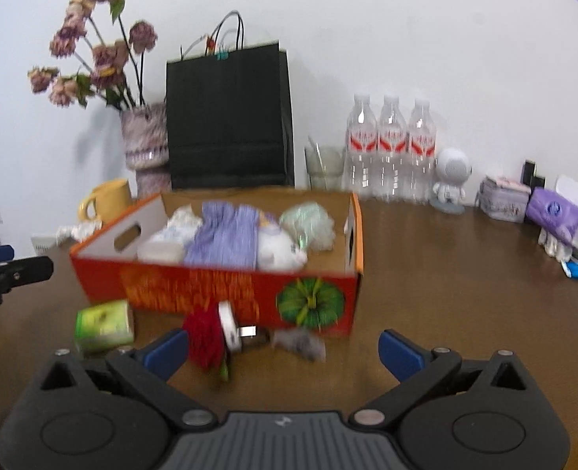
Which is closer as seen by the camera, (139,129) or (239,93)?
(239,93)

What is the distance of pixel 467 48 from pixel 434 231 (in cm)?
43.7

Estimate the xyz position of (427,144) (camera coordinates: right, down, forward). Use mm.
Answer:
(280, -189, 528)

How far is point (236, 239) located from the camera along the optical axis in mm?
321

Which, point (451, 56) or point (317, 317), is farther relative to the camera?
point (451, 56)

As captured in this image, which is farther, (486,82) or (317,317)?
(486,82)

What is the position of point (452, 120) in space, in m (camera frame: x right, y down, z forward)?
(0.359, -0.262, 0.542)

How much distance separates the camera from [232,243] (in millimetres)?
317

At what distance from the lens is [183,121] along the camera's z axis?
54.6 cm

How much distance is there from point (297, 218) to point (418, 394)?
1.065 ft

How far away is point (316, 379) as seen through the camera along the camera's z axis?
0.213m

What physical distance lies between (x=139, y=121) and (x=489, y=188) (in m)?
0.782

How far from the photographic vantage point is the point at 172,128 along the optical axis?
553mm

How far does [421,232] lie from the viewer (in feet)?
1.515

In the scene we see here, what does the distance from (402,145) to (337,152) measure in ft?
0.472

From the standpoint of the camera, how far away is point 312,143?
2.084 ft

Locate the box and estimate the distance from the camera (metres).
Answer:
(221,288), 0.249 metres

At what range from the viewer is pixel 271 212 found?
0.454m
